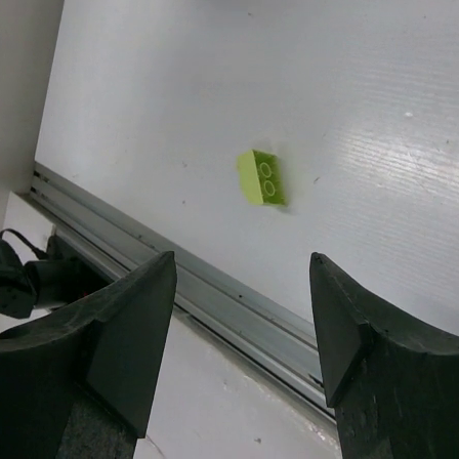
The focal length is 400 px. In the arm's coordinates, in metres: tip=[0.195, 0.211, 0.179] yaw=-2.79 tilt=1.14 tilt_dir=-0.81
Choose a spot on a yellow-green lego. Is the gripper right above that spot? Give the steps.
Yellow-green lego: at (260, 179)
Going straight down, the gripper lands at: (409, 260)
Error right in the picture ≈ -0.104 m
Error up in the picture ≈ 0.064 m
Picture right, in the arm's axes = (cos(yaw), sin(yaw)) = (cos(-2.79), sin(-2.79)) = (-0.939, -0.344)
Picture up, in the arm's axes = (-sin(yaw), cos(yaw)) = (0.344, -0.939)
Move = error right · picture right + error up · picture up = -0.104 · (-0.939, -0.344) + 0.064 · (0.344, -0.939) = (0.120, -0.024) m
New position = tip + move = (0.195, 0.211) + (0.120, -0.024) = (0.315, 0.187) m
Length of the move = √(0.120² + (-0.024)²) = 0.122 m
Lined up (within 0.02 m)? 0.122 ≥ 0.02, so no
